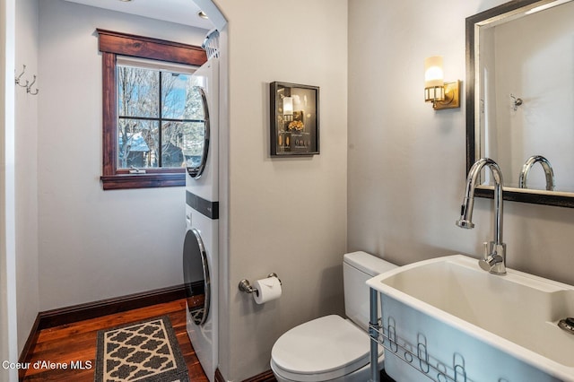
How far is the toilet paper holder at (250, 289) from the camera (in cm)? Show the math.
Opposite edges: (239, 290), (280, 280)
Real size ≈ 22.4 cm
Apparent size = √((280 − 239)² + (290 − 280)²) = 42 px
Focal length ≈ 320 px
Depth = focal length × real size ÷ apparent size = 320 × 22.4 ÷ 42 = 170.7 cm
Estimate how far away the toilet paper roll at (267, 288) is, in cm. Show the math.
Opposite edges: (252, 293), (281, 293)
Real size ≈ 15.0 cm
Apparent size = 281 − 252 = 29 px
Depth = focal length × real size ÷ apparent size = 320 × 15.0 ÷ 29 = 165.5 cm
